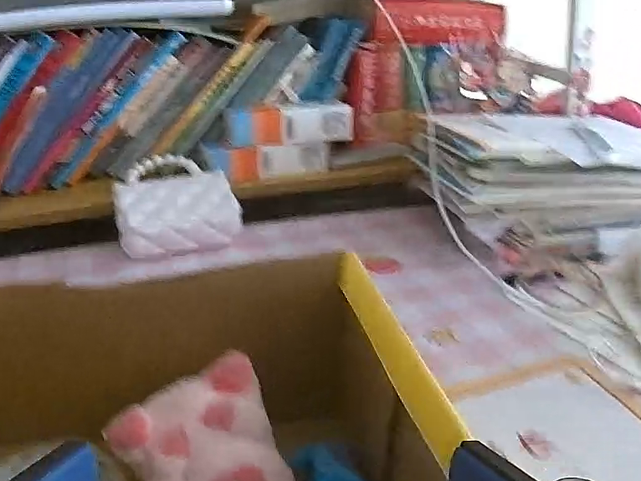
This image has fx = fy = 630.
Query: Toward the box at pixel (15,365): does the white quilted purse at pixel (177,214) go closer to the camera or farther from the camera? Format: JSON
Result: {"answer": "closer"}
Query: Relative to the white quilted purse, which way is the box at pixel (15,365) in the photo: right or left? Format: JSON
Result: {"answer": "left"}
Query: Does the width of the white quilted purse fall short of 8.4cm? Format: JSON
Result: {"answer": false}
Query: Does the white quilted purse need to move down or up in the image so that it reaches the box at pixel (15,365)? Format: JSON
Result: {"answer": "down"}
